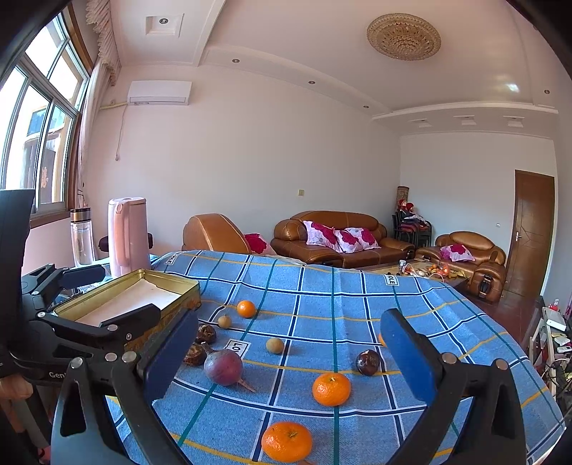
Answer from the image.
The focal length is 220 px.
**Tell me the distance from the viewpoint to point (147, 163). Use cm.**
203

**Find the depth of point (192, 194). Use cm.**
240

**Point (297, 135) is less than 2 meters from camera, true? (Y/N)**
N.

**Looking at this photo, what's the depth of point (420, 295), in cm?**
46

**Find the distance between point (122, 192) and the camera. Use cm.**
195

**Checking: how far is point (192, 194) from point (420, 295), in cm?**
254

